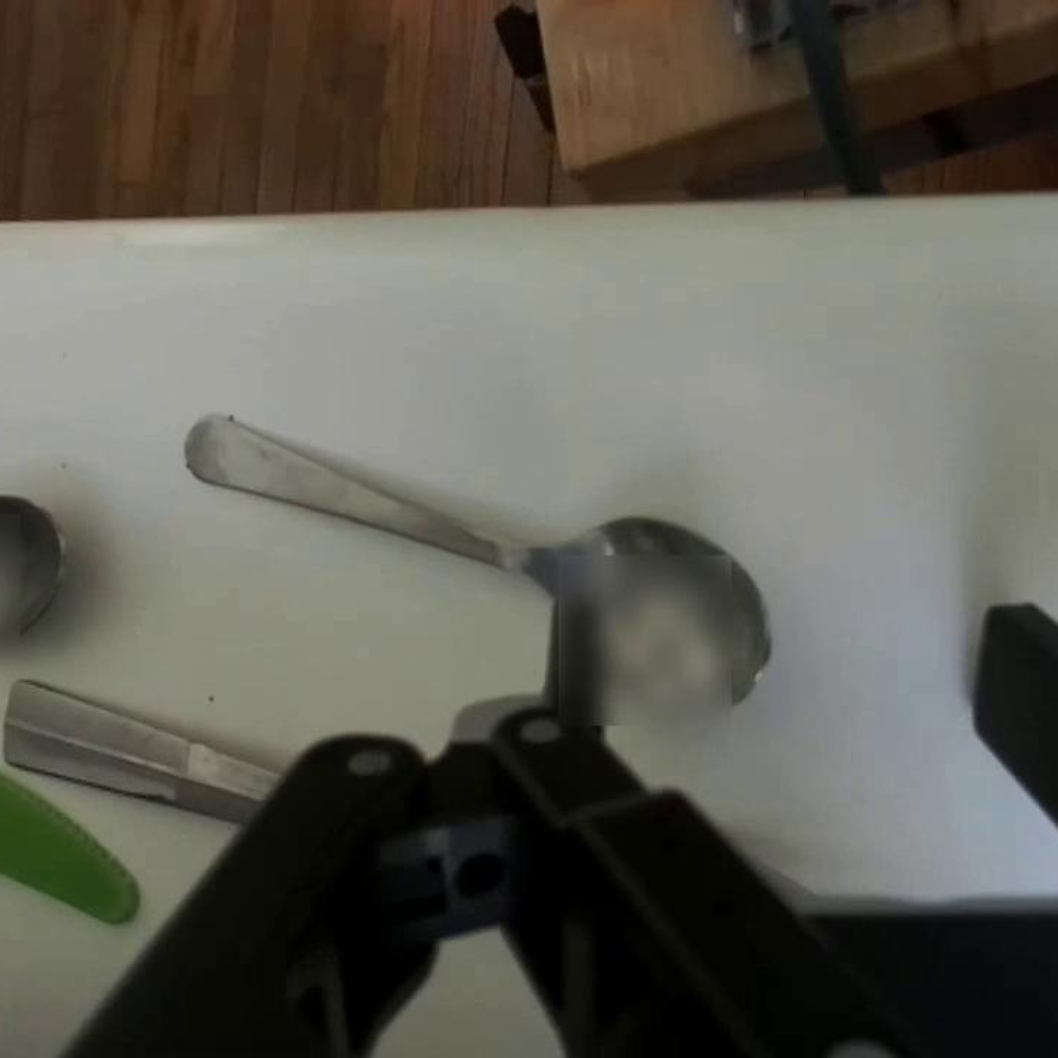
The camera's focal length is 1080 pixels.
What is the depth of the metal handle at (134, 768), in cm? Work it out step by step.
Real size: about 1.6 cm
Opposite edges: (128, 795), (147, 723)
Size in the image = sqrt((147 - 128)^2 + (795 - 723)^2) = 74 px
Depth = focal length * real size / size in the image = 1080 * 1.6 / 74 = 23.4 cm
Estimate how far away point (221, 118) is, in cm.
144.7
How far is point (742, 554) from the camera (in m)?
0.185
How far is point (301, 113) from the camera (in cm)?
139.5
